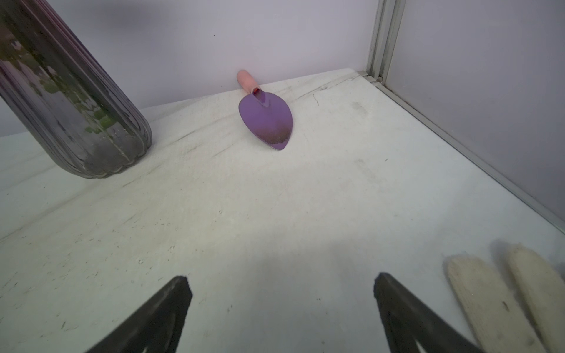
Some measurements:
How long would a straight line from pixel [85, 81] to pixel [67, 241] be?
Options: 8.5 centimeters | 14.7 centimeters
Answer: 14.7 centimeters
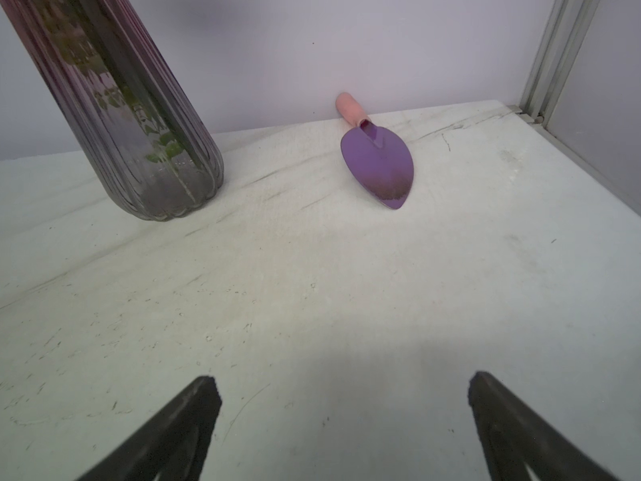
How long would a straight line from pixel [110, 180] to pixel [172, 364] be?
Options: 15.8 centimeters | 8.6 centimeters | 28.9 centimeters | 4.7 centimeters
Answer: 15.8 centimeters
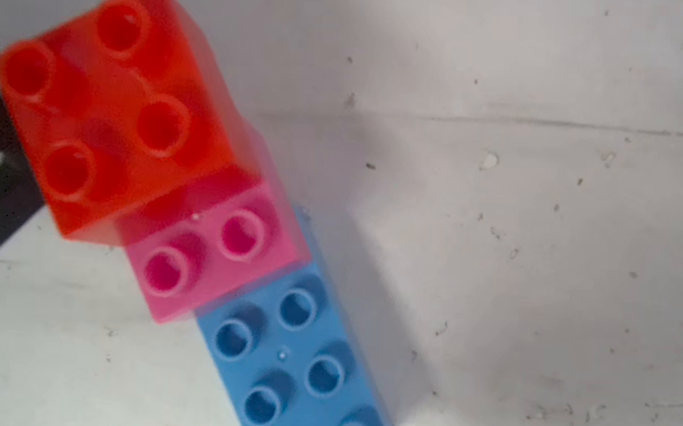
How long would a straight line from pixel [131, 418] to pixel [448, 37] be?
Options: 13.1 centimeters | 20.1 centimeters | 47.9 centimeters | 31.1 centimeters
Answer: 13.1 centimeters
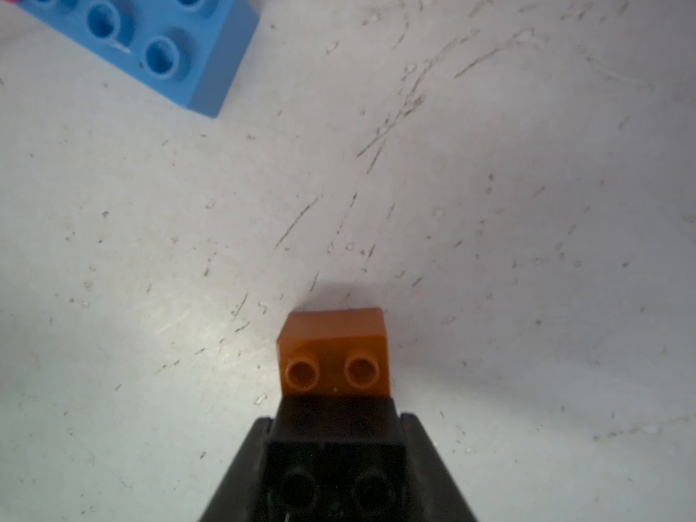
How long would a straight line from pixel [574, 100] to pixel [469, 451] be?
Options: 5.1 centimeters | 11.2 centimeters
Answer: 11.2 centimeters
